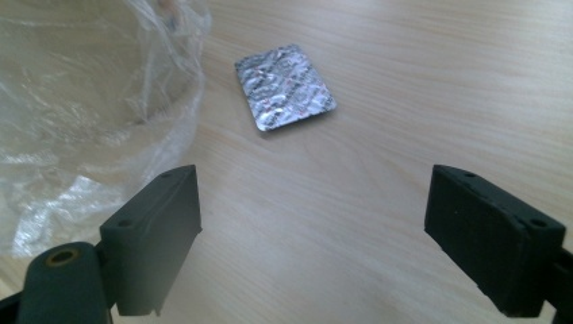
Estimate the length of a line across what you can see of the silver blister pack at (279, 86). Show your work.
Real span ≈ 5.5 cm
Edges: (248, 97), (317, 74)
Apparent span = √((317 - 248)² + (97 - 74)²) = 73 px
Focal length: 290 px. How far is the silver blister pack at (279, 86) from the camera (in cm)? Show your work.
Distance = focal length × real span / apparent span = 290 × 5.5 / 73 = 21.8 cm
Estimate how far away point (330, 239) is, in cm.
15.8
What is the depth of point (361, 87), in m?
0.222
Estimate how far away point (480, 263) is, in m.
0.076
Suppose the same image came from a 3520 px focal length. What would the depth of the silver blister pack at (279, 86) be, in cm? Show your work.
Distance = focal length × real span / apparent span = 3520 × 5.5 / 73 = 265.2 cm
